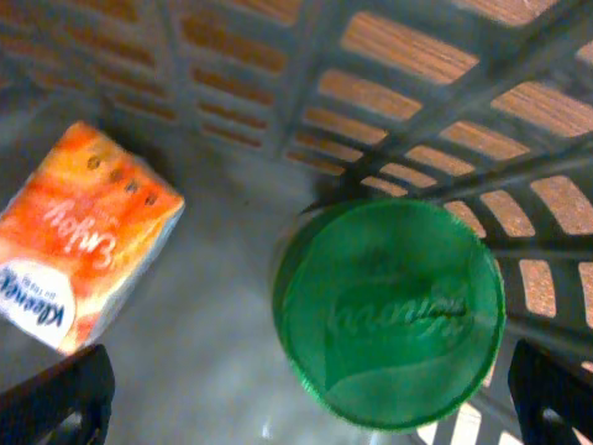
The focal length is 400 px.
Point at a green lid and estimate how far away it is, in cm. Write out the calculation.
Location: (387, 314)
Edge pixels: (276, 324), (504, 305)
Size in pixels = √((504 − 276)² + (324 − 305)²) = 229 px
Physical size ≈ 6.7 cm
Depth = focal length × physical size ÷ size in pixels = 400 × 6.7 ÷ 229 = 11.7 cm
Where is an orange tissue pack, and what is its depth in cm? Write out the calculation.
Location: (73, 247)
Edge pixels: (13, 325), (139, 157)
Size in pixels = √((139 − 13)² + (325 − 157)²) = 210 px
Physical size ≈ 7.9 cm
Depth = focal length × physical size ÷ size in pixels = 400 × 7.9 ÷ 210 = 15.0 cm
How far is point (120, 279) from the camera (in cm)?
15.5
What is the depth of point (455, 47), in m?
0.08
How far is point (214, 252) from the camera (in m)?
0.18
